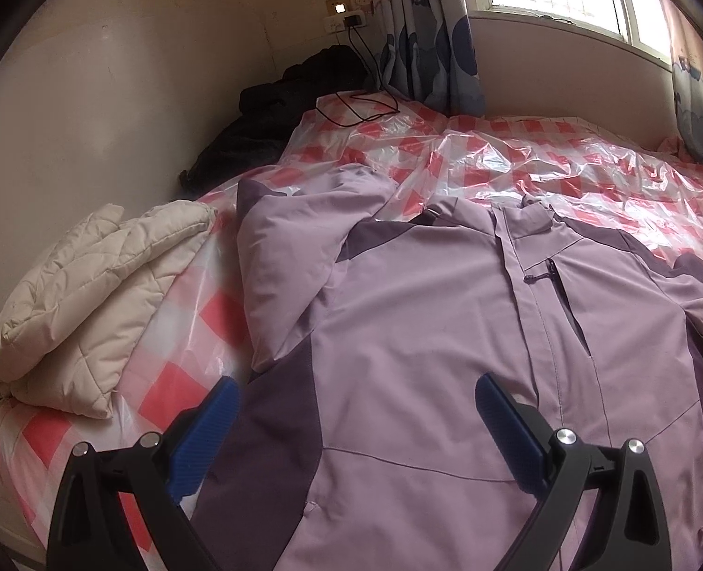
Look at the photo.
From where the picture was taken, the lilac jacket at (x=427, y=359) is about 24.1 cm away.
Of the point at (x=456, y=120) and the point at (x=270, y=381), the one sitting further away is the point at (x=456, y=120).
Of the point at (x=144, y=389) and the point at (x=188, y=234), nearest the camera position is the point at (x=144, y=389).
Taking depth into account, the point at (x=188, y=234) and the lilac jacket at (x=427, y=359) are 28.0 cm apart.
